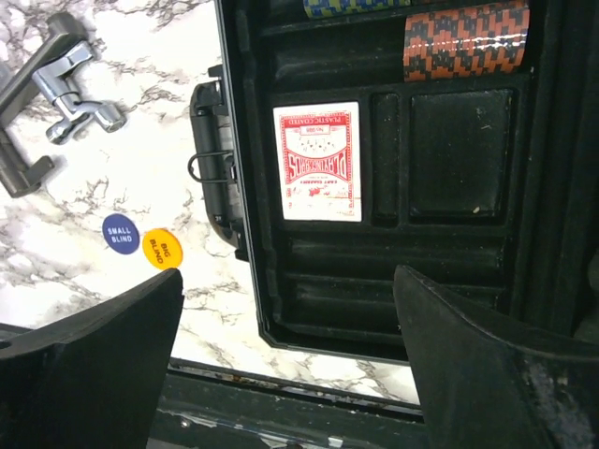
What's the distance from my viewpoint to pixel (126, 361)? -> 10.1 centimetres
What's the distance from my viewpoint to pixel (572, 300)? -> 22.8 centimetres
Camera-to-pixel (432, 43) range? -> 21.6 centimetres
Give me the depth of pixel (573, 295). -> 22.7 centimetres
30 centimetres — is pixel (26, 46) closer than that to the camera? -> no
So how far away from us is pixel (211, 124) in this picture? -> 30.9 centimetres
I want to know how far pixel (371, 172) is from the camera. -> 28.2 centimetres
